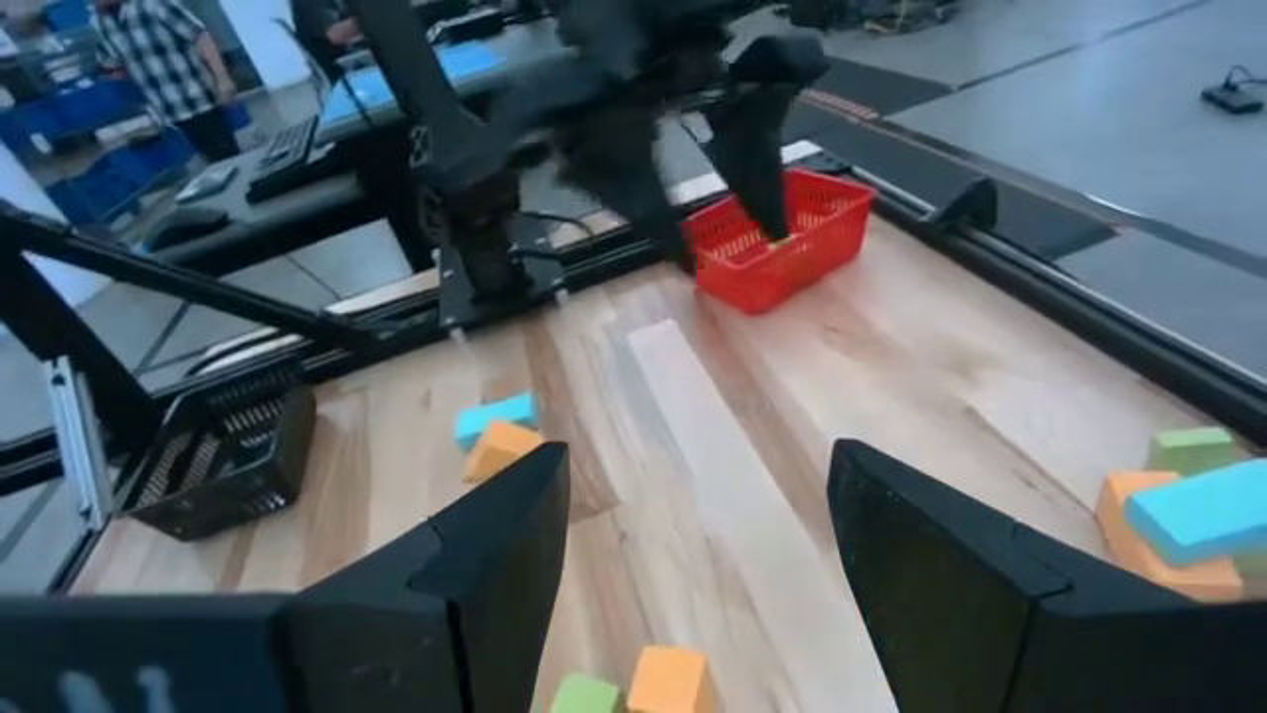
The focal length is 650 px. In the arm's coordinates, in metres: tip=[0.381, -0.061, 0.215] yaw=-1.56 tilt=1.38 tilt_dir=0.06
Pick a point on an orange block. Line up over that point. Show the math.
Orange block: pixel (670, 672)
Spot straight below the gripper: below the image
Gap right in the image ≈ -0.048 m
Gap up in the image ≈ 0.084 m
Image right, in the arm's axes = (cos(yaw), sin(yaw)) = (cos(-1.56), sin(-1.56)) = (0.011, -1.000)
Image up, in the arm's axes = (-sin(yaw), cos(yaw)) = (1.000, 0.011)
Move = gap right × image right + gap up × image up = -0.048 × (0.011, -1.000) + 0.084 × (1.000, 0.011) = (0.083, 0.049) m
New position = tip + move = (0.381, -0.061) + (0.083, 0.049) = (0.464, -0.012) m
Length of the move = √(0.083² + 0.049²) = 0.096 m
Already lined up (within 0.02 m)? 0.096 ≥ 0.02, so no
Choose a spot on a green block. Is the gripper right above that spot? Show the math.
Green block: pixel (1190, 452)
Spot straight below the gripper: below the image
Gap right in the image ≈ 0.211 m
Gap up in the image ≈ 0.155 m
Image right, in the arm's axes = (cos(yaw), sin(yaw)) = (cos(-1.56), sin(-1.56)) = (0.011, -1.000)
Image up, in the arm's axes = (-sin(yaw), cos(yaw)) = (1.000, 0.011)
Move = gap right × image right + gap up × image up = 0.211 × (0.011, -1.000) + 0.155 × (1.000, 0.011) = (0.157, -0.209) m
New position = tip + move = (0.381, -0.061) + (0.157, -0.209) = (0.538, -0.270) m
Length of the move = √(0.157² + (-0.209)²) = 0.261 m
Lined up (within 0.02 m)? 0.261 ≥ 0.02, so no
